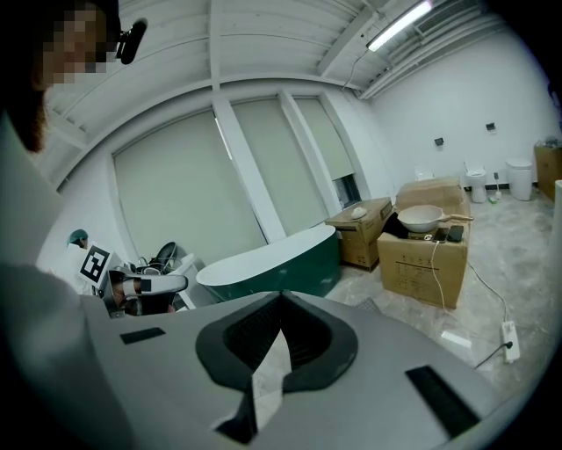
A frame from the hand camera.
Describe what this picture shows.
A wide-angle view of a white-walled room with a freestanding bathtub, cardboard boxes, toilets along the far wall and part of a grey device in the foreground.

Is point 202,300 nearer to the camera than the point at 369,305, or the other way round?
point at 369,305

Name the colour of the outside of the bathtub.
The outside of the bathtub is dark green.

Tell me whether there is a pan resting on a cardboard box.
Yes, a light-coloured pan is resting on a cardboard box.

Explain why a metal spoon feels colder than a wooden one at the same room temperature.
Metal conducts heat away from your hand faster than wood does, so it feels colder.

